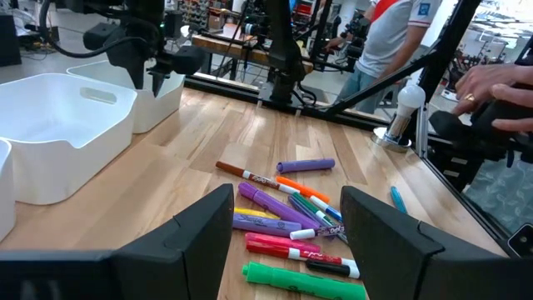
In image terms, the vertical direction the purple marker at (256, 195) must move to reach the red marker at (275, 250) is down.
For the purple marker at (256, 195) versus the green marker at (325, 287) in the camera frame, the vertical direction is up.
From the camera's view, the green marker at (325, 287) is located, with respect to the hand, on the right.
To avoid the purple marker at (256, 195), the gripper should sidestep right.
